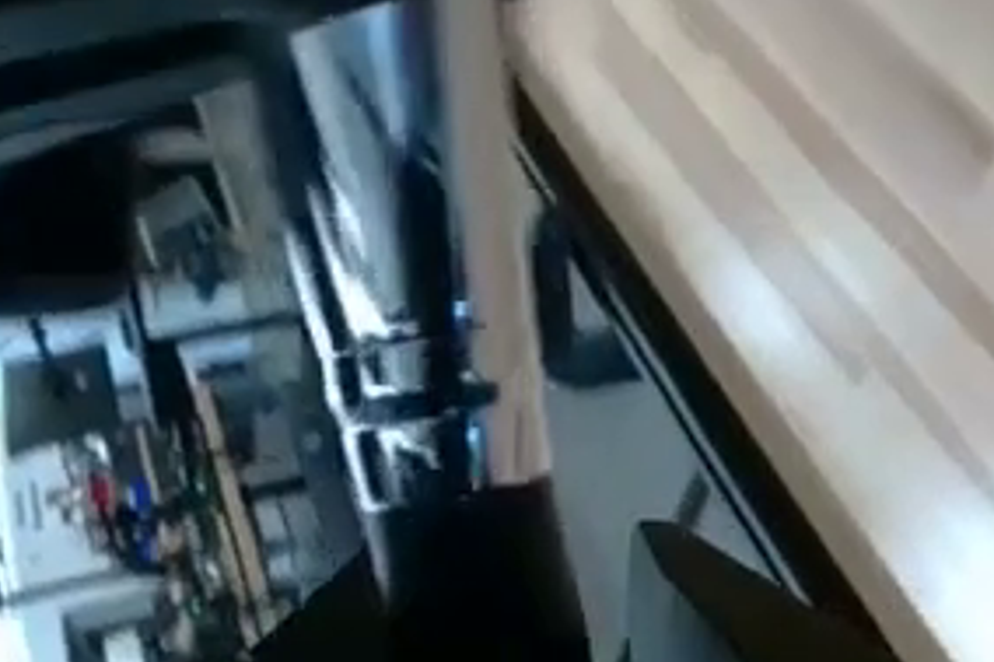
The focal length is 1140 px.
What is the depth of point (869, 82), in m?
0.364
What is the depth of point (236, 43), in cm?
7.6
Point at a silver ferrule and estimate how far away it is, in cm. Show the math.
Location: (411, 197)
Endpoints: (376, 7), (446, 499)
Size in the image = √((446 - 376)² + (499 - 7)²) = 497 px
Real size ≈ 3.3 cm
Depth = focal length × real size / size in the image = 1140 × 3.3 / 497 = 7.6 cm
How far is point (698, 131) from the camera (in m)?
0.472
